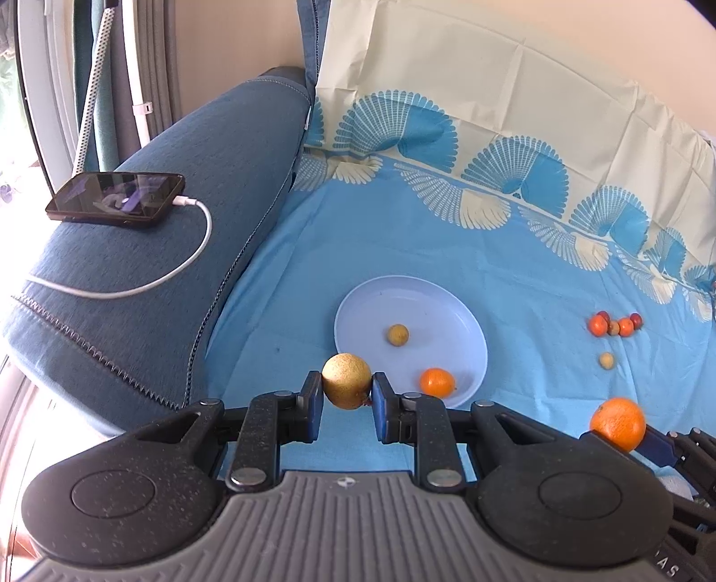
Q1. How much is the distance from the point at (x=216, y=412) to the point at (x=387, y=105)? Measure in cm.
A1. 66

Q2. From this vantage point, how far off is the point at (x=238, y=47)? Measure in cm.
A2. 67

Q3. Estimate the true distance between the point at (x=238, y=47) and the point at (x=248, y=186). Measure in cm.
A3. 62

